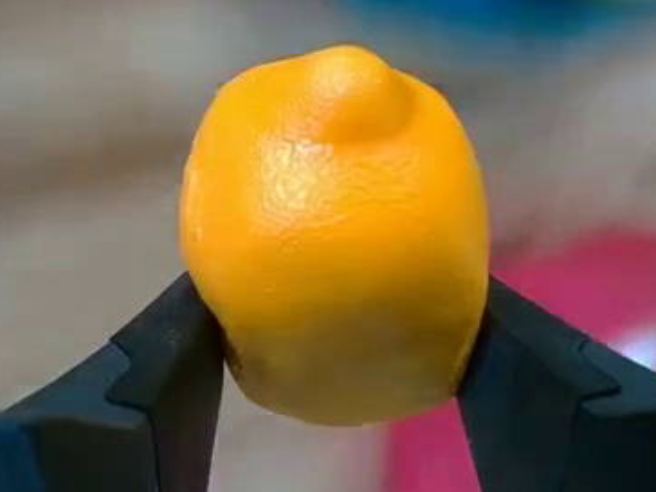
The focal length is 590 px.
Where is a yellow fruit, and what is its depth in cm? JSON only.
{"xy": [334, 220], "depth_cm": 7.3}
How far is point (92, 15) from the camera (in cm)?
15.0
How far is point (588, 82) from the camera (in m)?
0.25
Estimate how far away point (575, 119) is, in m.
0.26
